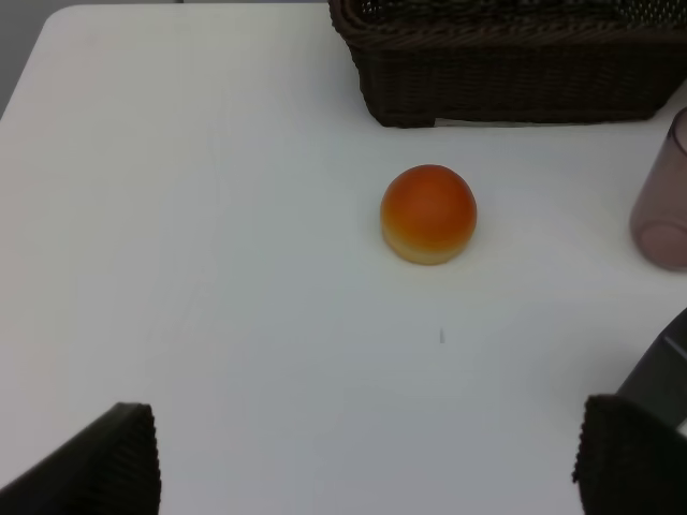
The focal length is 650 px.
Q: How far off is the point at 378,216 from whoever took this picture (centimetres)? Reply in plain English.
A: Somewhere near 47.8 centimetres.
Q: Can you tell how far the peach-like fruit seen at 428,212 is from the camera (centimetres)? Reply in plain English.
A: The depth is 42.3 centimetres.
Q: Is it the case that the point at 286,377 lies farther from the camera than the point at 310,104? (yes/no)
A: no
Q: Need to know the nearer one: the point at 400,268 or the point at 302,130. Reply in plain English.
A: The point at 400,268, I think.
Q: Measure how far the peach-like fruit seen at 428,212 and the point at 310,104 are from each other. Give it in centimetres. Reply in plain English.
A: It comes to 17.8 centimetres.
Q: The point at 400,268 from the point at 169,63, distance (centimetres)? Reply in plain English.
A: Somewhere around 28.8 centimetres.
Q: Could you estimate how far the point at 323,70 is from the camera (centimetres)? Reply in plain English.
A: I'd say 57.0 centimetres.
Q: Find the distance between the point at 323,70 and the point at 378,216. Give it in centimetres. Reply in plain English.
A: Best guess: 16.9 centimetres.
